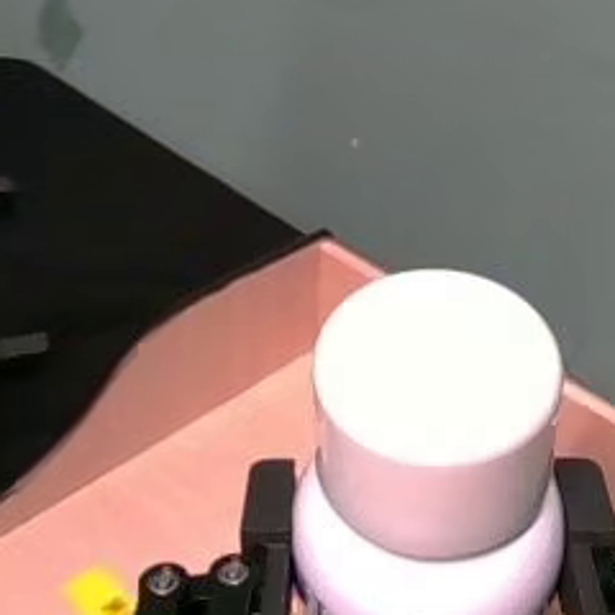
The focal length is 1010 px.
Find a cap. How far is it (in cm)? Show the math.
Position in the image: (439, 365)
Edge pixels: (438, 270), (438, 557)
Apparent size = 557 - 270 = 287 px
Actual size ≈ 3.8 cm
Depth = focal length · actual size / apparent size = 1010 · 3.8 / 287 = 13.4 cm
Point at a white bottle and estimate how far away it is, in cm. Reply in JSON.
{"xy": [426, 511], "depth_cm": 12.6}
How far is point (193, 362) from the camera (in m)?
0.371
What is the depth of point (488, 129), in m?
0.523
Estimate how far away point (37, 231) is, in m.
0.638
